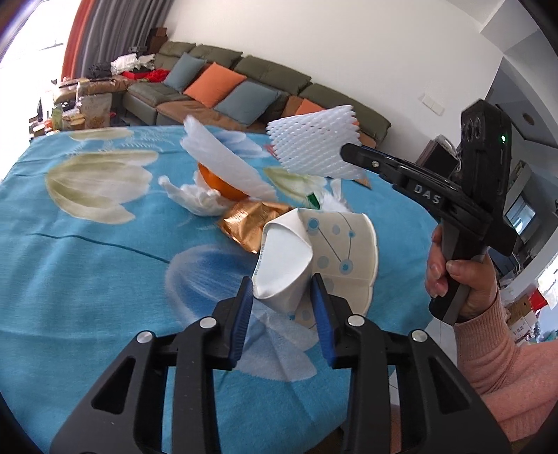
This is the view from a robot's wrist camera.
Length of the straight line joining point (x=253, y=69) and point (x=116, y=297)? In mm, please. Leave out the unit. 1970
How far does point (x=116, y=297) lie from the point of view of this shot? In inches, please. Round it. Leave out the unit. 4
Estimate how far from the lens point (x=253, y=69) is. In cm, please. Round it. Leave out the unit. 149
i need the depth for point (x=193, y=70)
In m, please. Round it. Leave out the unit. 1.50
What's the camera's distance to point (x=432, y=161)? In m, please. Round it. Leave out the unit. 1.14
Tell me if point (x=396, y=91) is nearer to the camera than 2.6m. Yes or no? yes
